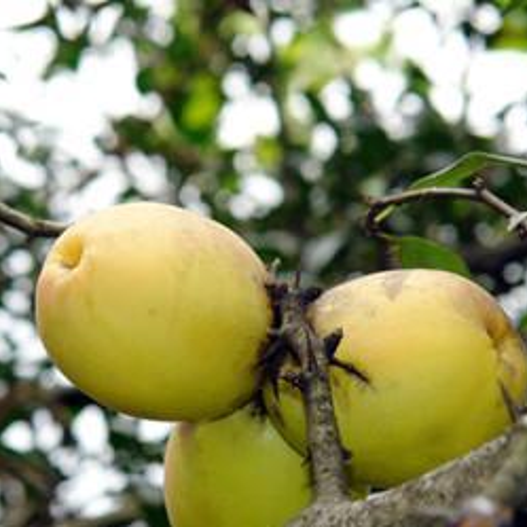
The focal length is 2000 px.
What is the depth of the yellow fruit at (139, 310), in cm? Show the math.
Opposite edges: (34, 310), (272, 310)
Actual size ≈ 6.2 cm
Size in pixels = 272 - 34 = 238 px
Depth = focal length × actual size / size in pixels = 2000 × 6.2 / 238 = 52.1 cm
